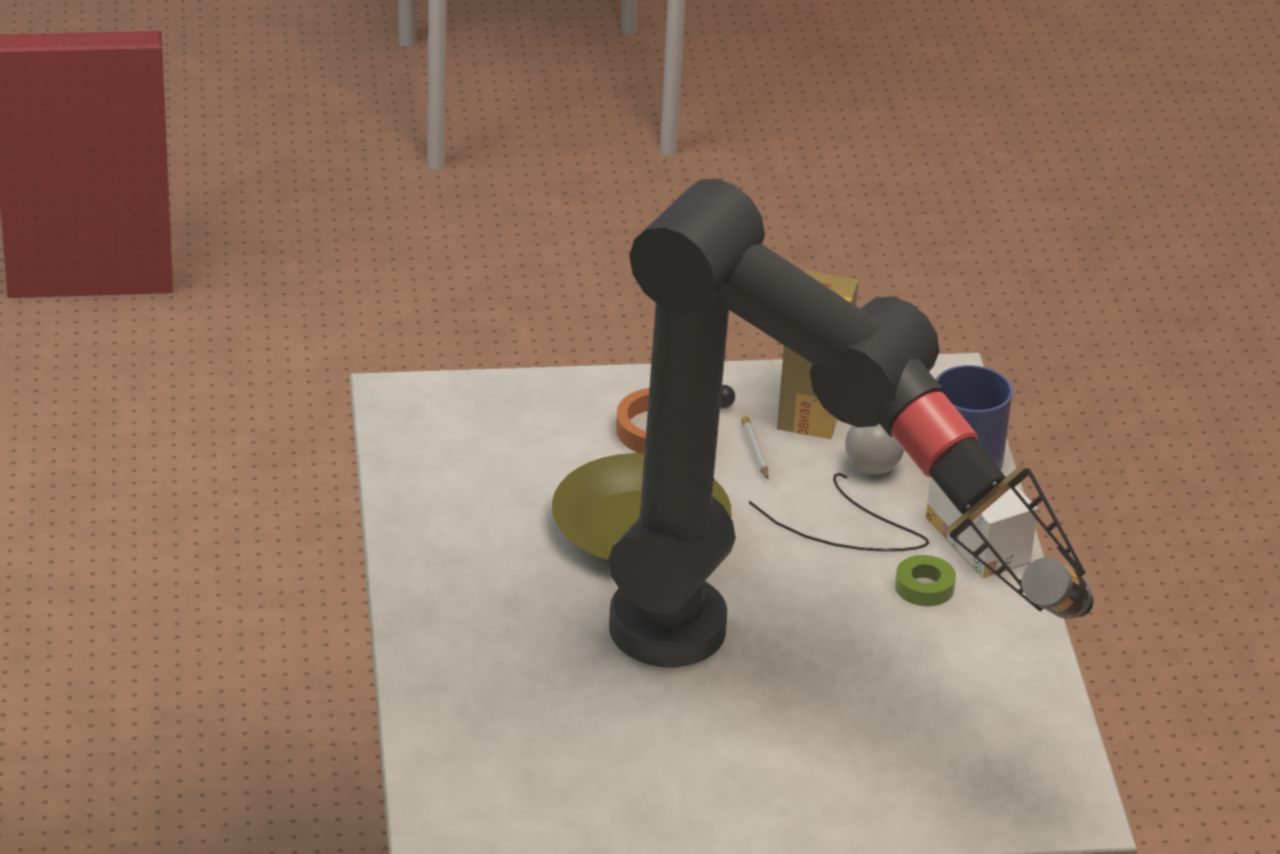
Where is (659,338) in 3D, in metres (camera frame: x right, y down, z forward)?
(0.019, -0.087, 3.572)

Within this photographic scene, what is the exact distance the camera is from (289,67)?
19.843 feet

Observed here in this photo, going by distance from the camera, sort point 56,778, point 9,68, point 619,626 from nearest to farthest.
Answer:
point 619,626
point 56,778
point 9,68

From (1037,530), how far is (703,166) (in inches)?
40.34

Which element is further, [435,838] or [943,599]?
[943,599]

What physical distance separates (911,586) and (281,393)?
167.9 centimetres

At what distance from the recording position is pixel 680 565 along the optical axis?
3.69 m

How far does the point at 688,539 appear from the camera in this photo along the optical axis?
3710mm

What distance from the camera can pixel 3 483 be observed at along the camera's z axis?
512.9 cm

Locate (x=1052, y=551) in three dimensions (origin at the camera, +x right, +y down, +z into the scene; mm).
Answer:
(580, 175, 5104)

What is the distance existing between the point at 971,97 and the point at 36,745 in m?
2.14

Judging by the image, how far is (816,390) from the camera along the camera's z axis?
11.912 feet

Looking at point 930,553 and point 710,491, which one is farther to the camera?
point 930,553

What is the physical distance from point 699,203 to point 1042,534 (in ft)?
5.74

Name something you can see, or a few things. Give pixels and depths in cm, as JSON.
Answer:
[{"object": "ball", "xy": [872, 449], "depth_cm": 401.5}]

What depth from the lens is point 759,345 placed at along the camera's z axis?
5471 millimetres

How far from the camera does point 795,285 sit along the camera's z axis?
3.55 meters

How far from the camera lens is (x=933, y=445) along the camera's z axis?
11.694 ft
